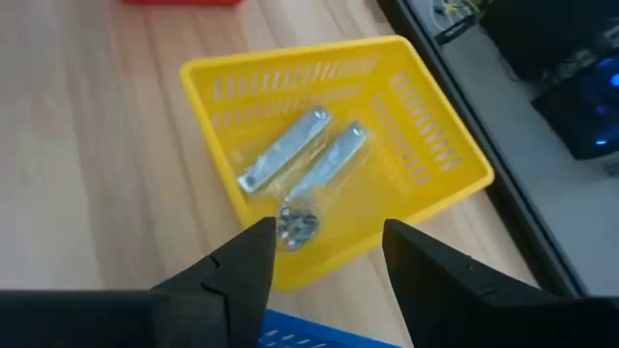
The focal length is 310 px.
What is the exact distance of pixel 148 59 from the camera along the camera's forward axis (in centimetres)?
20.4

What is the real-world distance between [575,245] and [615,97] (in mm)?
834

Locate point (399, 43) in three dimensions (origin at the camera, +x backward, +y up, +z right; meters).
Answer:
(-0.209, 0.089, 0.062)

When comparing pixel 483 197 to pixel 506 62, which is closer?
pixel 483 197

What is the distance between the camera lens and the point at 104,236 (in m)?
0.16

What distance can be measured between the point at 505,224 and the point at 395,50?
0.17 meters

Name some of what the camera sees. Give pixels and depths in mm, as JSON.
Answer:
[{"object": "yellow basket", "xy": [329, 155], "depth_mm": 206}]

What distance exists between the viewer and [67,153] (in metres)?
0.17

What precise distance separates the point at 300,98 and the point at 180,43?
3.69 inches

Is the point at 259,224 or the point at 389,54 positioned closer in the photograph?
the point at 259,224

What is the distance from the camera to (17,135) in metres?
0.16

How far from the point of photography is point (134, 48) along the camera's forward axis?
0.20 m

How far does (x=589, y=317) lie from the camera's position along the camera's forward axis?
0.04m

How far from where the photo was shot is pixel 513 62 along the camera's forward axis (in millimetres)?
2034

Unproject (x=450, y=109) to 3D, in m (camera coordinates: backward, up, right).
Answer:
(-0.199, 0.042, 0.091)

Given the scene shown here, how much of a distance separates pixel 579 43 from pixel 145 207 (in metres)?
2.46

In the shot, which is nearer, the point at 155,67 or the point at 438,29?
the point at 155,67

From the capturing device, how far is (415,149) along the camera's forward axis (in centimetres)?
22.2
